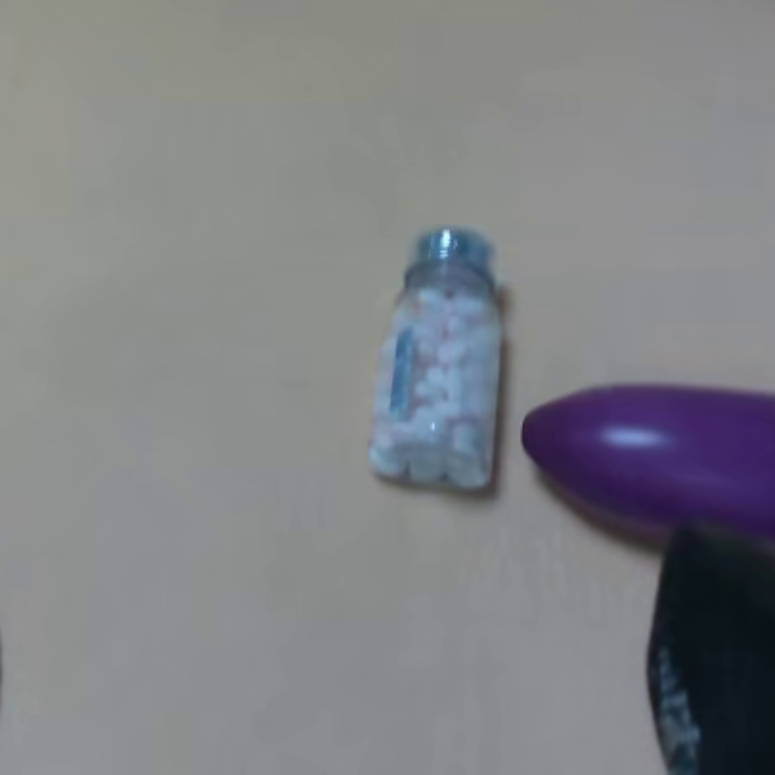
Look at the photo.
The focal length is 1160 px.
What distance along the pointing axis separates the jaws from the purple eggplant near (716, 460) (cm)? 20.6 cm.
Lateral shift needed to align the end effector with the purple eggplant near (716, 460) (cm)? 12.8 cm right.
